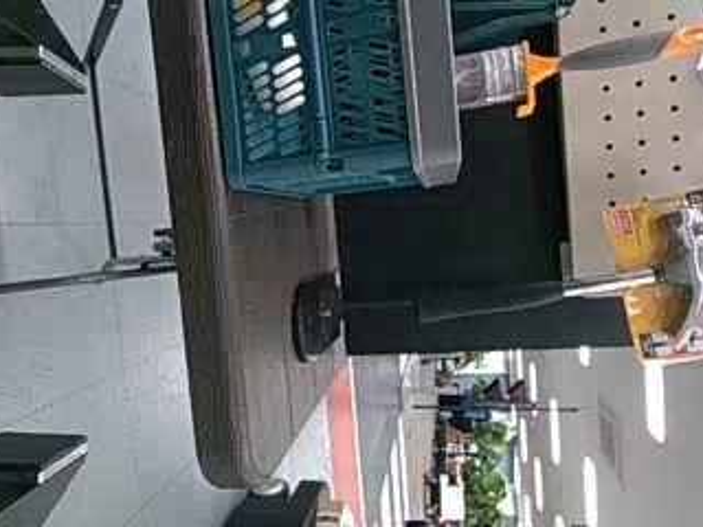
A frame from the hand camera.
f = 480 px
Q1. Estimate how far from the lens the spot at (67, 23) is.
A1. 107.2 centimetres

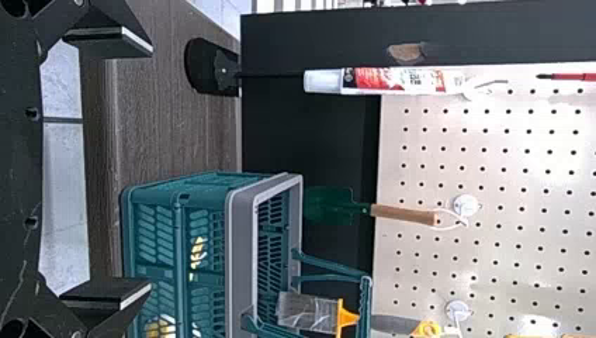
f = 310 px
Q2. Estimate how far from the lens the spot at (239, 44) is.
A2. 60.1 centimetres

